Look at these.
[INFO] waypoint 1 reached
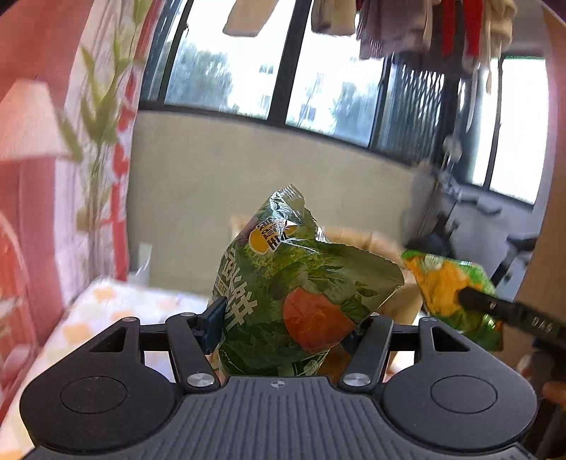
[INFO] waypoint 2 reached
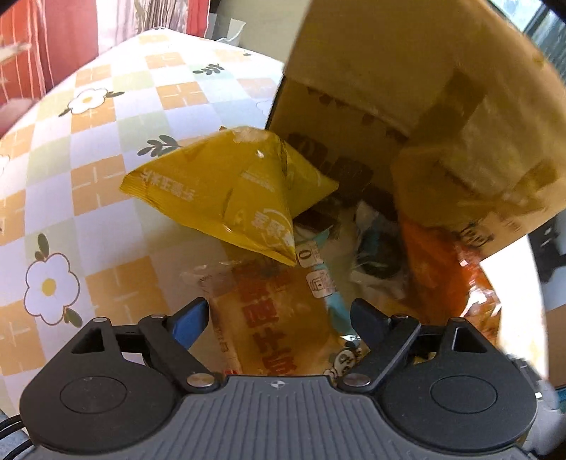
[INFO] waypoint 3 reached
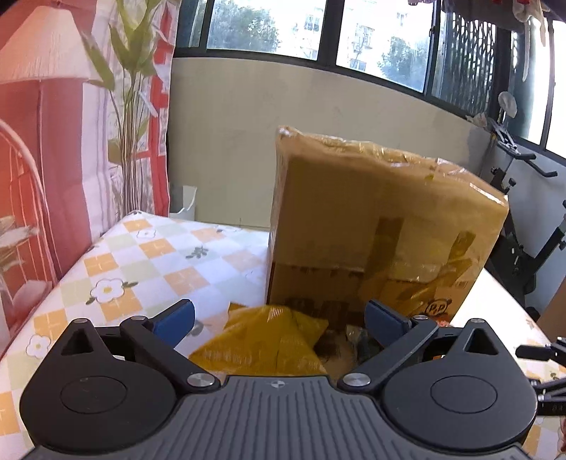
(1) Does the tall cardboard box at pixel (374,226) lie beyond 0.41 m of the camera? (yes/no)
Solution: No
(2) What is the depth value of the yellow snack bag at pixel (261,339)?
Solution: ~0.22 m
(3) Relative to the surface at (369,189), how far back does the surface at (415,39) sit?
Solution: ~0.97 m
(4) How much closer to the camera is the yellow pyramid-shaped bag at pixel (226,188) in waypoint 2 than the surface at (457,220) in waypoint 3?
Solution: 0.11 m
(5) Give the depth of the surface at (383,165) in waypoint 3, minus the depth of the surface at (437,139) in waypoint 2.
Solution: 0.07 m
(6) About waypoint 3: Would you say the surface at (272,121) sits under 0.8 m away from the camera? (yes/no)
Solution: No
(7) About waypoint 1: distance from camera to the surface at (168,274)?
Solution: ~1.52 m
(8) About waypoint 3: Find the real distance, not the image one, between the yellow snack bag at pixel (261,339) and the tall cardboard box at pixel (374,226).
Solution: ~0.16 m
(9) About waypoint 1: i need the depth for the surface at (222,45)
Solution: ~1.30 m
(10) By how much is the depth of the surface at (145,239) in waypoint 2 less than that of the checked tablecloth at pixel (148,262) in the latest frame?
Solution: 0.22 m
